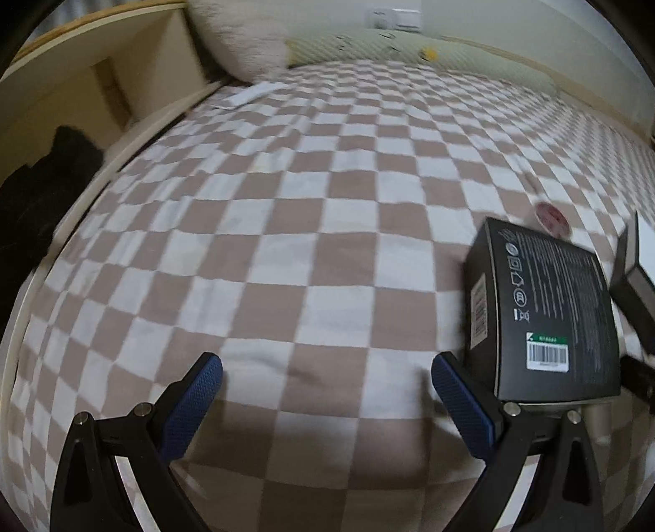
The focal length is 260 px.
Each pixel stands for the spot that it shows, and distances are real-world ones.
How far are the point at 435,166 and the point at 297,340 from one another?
0.197m

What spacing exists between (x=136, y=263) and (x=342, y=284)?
6.53 inches

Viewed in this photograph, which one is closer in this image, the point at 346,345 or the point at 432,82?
the point at 346,345

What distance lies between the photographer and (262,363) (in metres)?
0.124

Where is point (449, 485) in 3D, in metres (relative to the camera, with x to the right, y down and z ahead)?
(0.061, 0.106, 0.079)

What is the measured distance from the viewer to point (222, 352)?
0.417 ft

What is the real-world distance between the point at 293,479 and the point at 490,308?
122 millimetres

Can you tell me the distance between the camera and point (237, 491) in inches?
3.22

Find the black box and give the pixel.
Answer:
(548, 312)

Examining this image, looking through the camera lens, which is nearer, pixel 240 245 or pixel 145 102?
pixel 240 245

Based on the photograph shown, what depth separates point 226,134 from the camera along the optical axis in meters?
0.285

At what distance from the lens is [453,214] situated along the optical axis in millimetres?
178

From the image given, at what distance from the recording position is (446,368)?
91 mm

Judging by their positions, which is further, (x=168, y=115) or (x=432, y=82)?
(x=432, y=82)

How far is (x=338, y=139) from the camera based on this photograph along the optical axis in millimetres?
249

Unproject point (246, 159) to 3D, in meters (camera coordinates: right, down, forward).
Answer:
(-0.081, -0.108, 0.235)

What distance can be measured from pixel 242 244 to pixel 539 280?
183 millimetres

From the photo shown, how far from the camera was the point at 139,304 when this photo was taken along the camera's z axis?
14.4 centimetres
